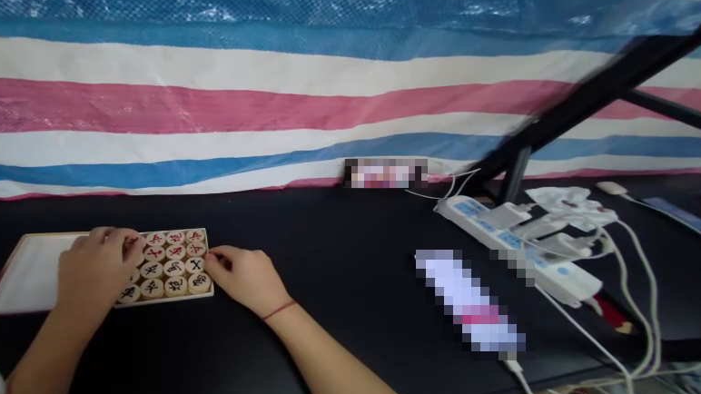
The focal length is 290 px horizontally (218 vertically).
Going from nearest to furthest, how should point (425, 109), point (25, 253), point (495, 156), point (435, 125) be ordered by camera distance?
point (25, 253) → point (425, 109) → point (435, 125) → point (495, 156)

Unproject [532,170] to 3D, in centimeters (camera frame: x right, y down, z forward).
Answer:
(36.4, -8.4, 78.7)

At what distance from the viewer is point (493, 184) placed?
0.734m

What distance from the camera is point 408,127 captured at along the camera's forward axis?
508 millimetres

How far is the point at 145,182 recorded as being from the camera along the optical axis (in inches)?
13.09

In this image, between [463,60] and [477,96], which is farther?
[477,96]

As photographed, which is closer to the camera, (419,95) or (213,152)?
(213,152)

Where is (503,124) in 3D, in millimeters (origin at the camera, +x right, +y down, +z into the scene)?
(245, -168, 598)

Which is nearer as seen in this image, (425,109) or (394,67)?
(394,67)

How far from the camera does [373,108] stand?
0.394 metres

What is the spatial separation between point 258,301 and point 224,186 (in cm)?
22.9

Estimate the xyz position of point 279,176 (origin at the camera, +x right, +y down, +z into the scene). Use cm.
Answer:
(-12.4, -4.8, 50.9)

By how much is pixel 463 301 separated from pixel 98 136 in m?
0.590

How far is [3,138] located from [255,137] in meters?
0.288

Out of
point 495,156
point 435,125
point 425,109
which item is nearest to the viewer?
point 425,109

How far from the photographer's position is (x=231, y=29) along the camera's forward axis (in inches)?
7.93

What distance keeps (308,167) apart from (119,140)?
33.7cm

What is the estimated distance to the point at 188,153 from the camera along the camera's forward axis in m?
0.320

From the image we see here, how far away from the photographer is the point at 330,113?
35.8cm

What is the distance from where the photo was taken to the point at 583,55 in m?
0.483

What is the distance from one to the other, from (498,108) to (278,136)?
1.235ft

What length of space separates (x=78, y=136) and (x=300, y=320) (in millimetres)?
363

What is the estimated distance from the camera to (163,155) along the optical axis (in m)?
0.304
